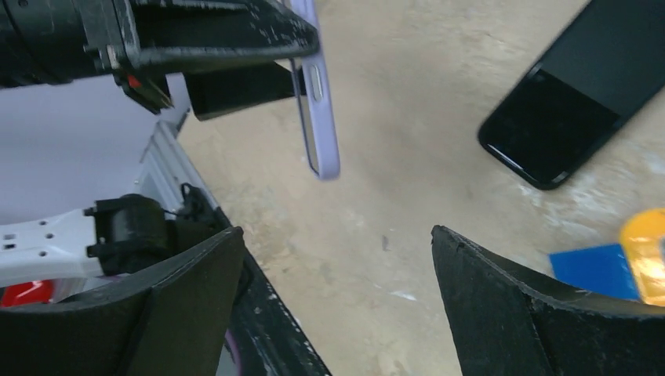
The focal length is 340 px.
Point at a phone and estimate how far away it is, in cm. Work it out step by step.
Pixel: (594, 77)
Edges: (547, 50), (626, 121)
Span in pixels = sqrt((626 - 547)**2 + (121 - 50)**2) = 106 px
Actual span ~ 7.5 cm
Distance from the camera = focal length * actual span / span in pixels = 340 * 7.5 / 106 = 24.1 cm
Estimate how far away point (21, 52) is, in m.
0.159
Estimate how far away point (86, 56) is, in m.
0.169
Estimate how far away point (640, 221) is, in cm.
19.3
